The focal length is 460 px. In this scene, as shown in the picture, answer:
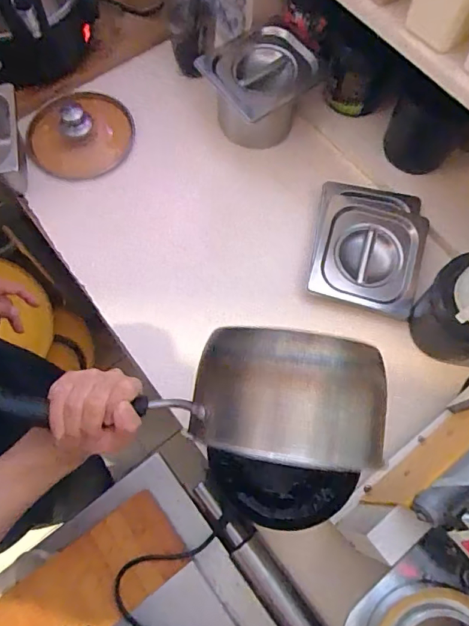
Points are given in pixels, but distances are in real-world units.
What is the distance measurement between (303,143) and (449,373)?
0.461m

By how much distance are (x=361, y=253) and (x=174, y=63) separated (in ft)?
1.756

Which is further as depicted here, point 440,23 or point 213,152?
point 213,152

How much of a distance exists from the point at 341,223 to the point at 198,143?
0.314 meters

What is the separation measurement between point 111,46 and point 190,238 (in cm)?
45.8

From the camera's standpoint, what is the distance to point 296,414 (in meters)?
0.344

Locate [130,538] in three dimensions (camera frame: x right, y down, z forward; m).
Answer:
(-0.132, 0.287, 0.567)

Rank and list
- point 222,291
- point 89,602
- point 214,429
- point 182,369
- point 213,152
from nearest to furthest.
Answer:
point 214,429 < point 89,602 < point 182,369 < point 222,291 < point 213,152

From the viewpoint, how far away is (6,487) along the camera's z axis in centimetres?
40.9

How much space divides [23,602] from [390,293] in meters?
0.646

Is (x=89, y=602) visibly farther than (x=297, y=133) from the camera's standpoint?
No

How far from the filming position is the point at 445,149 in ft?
2.382

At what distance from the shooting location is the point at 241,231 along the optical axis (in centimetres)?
78.0

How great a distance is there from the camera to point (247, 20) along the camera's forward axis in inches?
34.82

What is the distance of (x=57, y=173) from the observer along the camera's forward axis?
2.736 ft

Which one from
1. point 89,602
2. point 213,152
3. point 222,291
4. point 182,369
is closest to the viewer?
point 89,602

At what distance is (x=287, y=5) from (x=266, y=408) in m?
0.754

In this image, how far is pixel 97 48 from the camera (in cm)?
92.1

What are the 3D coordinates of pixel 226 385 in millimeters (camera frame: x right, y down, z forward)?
(-7, 60, 374)

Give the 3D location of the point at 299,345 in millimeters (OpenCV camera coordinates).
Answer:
(51, 26, 361)

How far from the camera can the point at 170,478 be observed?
61.6cm

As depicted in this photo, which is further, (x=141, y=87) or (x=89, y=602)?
(x=141, y=87)

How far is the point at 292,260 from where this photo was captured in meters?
0.742
